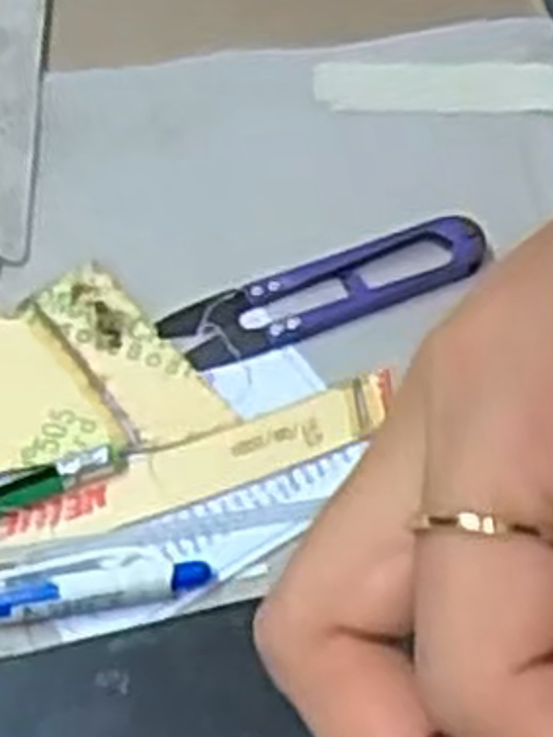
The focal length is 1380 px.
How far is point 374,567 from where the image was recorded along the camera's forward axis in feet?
0.615

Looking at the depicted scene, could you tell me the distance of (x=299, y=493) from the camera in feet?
1.190

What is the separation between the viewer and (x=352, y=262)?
1.297 ft

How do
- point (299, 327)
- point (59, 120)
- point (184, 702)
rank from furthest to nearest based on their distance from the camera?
point (59, 120), point (299, 327), point (184, 702)

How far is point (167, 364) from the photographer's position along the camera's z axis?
1.244ft

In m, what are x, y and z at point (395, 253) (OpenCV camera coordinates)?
(0.034, -0.033, 0.398)

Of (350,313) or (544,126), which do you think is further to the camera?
(544,126)

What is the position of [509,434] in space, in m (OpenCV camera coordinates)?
(0.028, 0.008, 0.166)

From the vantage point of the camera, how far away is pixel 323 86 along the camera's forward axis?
0.437 m

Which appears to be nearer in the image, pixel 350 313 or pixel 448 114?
pixel 350 313

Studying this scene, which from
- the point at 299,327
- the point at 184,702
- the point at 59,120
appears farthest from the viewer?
the point at 59,120

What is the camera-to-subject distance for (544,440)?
0.165 metres

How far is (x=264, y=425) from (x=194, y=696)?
102mm

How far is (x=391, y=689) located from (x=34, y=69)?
0.974 feet

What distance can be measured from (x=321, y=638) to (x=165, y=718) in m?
0.106

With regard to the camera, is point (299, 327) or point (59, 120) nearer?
point (299, 327)

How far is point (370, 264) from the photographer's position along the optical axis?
15.57 inches

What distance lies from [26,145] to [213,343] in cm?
9.1

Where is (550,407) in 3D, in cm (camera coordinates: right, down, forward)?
(3.3, 0.5, 16.5)

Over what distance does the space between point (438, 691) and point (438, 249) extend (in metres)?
0.246

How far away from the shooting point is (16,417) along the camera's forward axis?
368 mm

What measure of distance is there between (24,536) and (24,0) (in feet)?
0.615

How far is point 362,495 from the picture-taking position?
7.50 inches
